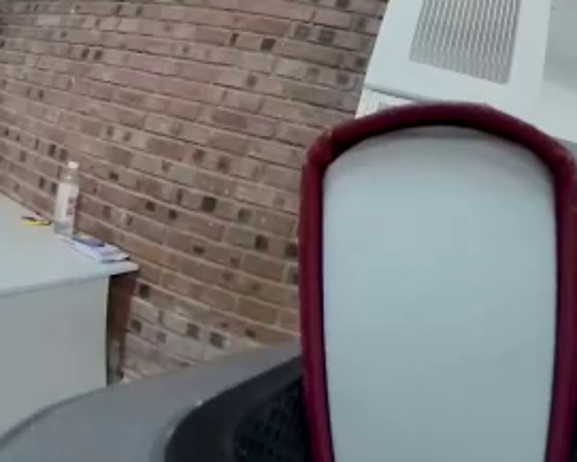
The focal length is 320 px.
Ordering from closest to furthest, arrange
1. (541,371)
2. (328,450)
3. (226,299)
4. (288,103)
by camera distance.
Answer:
(541,371) → (328,450) → (288,103) → (226,299)

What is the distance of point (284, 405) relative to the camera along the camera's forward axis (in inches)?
3.15

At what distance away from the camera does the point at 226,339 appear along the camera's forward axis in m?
0.955

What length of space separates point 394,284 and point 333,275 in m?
0.014

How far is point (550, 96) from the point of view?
1.854ft

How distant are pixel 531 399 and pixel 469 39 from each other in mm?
570

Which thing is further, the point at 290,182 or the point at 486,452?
the point at 290,182

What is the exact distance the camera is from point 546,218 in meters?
0.053

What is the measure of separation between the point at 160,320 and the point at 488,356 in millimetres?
1080

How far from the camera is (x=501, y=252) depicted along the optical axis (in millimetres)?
57

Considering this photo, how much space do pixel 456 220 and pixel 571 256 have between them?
0.028 meters

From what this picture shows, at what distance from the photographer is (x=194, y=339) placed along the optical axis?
3.243ft

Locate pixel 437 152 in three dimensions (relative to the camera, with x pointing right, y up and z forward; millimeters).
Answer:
(31, 17, 62)

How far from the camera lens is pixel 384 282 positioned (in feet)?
0.222

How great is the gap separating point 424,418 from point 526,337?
0.097ft

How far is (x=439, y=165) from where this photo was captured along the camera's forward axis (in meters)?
0.062

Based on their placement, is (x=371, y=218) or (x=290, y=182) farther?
(x=290, y=182)

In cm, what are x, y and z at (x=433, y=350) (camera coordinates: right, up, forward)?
(2.9, -2.7, 6.3)

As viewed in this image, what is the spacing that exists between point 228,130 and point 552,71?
901 mm

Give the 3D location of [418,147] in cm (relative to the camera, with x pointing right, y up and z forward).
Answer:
(2.7, 1.8, 6.5)

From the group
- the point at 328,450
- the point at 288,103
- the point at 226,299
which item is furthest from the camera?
the point at 226,299

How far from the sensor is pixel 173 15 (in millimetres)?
980
